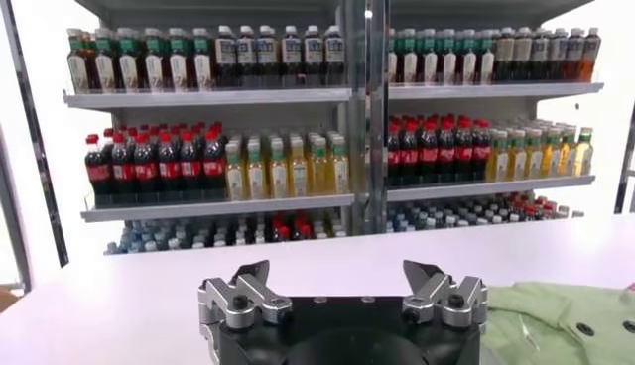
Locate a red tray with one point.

No red tray visible

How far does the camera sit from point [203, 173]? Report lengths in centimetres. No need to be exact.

109 cm

